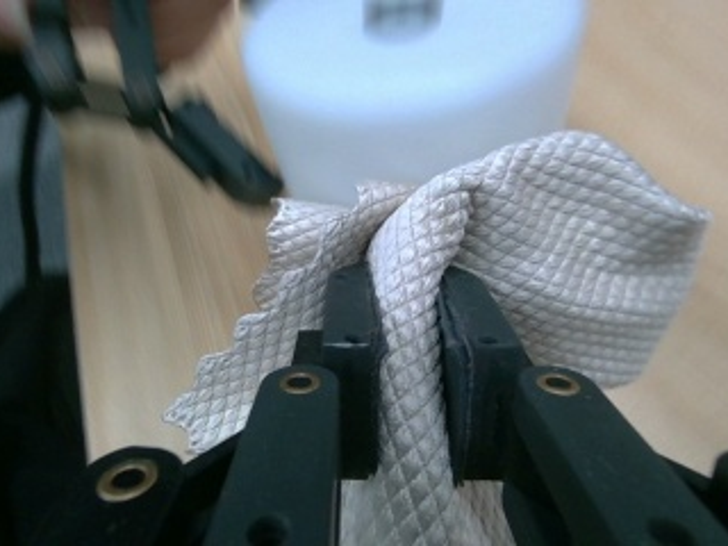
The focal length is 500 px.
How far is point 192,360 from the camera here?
0.21 m

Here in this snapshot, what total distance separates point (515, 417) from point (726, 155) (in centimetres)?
22.9

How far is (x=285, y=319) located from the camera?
0.11 m

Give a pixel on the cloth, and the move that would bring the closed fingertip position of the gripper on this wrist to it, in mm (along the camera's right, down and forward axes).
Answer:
(560, 228), offset (34, -16, -7)

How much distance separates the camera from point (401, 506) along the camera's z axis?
0.244 ft

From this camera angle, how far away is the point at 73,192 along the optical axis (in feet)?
0.96

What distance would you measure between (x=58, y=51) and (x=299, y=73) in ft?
0.23

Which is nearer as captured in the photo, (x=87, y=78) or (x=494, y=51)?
(x=494, y=51)

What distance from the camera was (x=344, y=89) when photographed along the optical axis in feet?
0.37

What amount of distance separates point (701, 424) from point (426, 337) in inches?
5.31

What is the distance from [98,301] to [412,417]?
213 millimetres

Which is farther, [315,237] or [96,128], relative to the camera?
[96,128]

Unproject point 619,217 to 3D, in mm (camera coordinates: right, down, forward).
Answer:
(52, -11, 102)

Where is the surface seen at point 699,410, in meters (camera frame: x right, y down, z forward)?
(0.113, 0.046, 0.167)

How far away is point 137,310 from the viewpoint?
23.2 centimetres

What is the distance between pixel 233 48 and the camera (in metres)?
0.36

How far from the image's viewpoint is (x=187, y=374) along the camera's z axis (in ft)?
0.68

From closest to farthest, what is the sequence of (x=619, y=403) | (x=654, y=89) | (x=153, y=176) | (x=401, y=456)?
(x=401, y=456) < (x=619, y=403) < (x=654, y=89) < (x=153, y=176)
